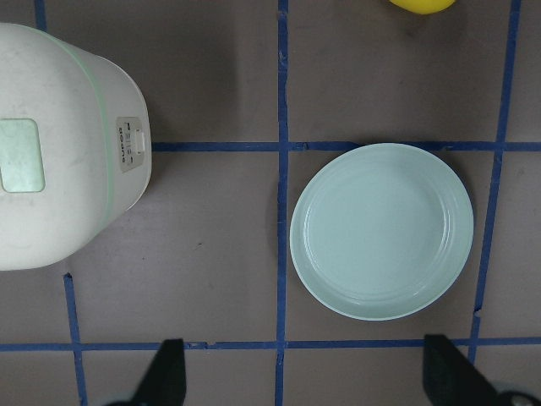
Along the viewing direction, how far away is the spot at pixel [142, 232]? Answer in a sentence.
The scene depth at the spot at pixel [142, 232] is 44.1 centimeters.
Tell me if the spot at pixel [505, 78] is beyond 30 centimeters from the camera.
yep
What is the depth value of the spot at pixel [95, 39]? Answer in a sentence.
The estimated depth of the spot at pixel [95, 39] from the camera is 39.6 centimeters.
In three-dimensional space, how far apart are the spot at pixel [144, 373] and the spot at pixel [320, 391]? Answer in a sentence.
The straight-line distance between the spot at pixel [144, 373] and the spot at pixel [320, 391] is 22.1 centimeters.
